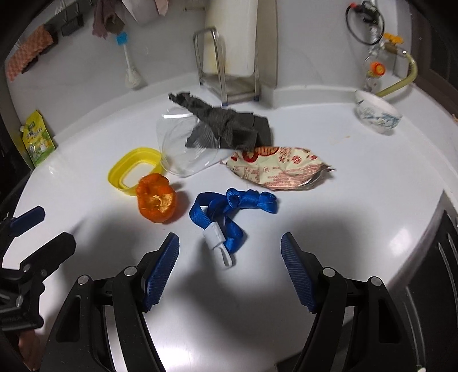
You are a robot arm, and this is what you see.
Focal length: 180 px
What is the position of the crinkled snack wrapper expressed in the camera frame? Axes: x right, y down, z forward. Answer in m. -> (0.048, -0.028, 0.179)
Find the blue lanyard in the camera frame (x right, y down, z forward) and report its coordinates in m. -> (-0.007, 0.009, 0.156)
